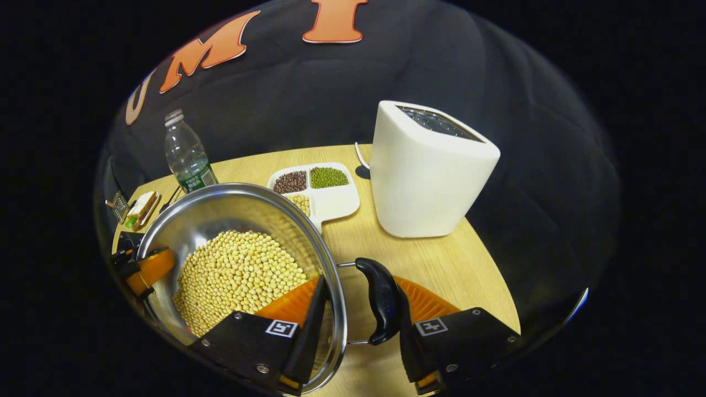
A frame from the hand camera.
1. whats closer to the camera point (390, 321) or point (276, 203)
Point (390, 321)
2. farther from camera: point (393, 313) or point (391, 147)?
Point (391, 147)
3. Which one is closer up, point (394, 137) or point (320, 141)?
Point (394, 137)
